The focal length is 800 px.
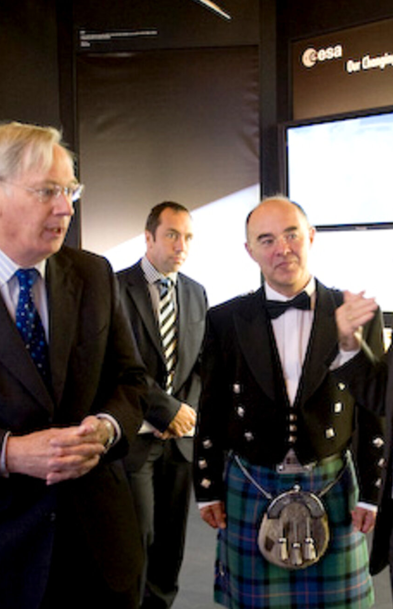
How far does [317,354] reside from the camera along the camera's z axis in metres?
2.29

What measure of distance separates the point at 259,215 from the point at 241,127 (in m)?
4.09

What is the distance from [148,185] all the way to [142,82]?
2.57 ft

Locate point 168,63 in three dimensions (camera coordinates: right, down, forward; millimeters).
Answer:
(-205, -1828, 6358)

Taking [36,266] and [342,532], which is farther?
[342,532]

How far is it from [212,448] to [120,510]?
55 cm

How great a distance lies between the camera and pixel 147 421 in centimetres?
314

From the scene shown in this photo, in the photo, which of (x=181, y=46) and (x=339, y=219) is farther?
(x=181, y=46)

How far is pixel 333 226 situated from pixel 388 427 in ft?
11.0

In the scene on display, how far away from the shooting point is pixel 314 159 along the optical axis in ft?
17.3

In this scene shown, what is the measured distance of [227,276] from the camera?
6348 mm

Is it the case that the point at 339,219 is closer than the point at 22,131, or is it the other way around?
the point at 22,131

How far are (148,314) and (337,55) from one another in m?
3.03

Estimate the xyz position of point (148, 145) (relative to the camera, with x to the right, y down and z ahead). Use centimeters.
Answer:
(-37, -123, 644)

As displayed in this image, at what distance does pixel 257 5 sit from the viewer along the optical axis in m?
6.07

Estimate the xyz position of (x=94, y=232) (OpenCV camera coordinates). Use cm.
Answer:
(-81, -56, 657)

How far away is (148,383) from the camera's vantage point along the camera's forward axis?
2394 millimetres

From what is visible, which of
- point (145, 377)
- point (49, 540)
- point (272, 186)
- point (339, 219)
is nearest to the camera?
point (49, 540)

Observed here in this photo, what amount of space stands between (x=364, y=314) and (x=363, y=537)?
84cm

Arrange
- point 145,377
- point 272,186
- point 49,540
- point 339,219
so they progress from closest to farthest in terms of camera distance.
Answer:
point 49,540 → point 145,377 → point 339,219 → point 272,186

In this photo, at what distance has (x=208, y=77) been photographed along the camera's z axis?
6.28 m

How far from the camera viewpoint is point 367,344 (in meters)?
2.21

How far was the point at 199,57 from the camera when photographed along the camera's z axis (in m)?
6.29
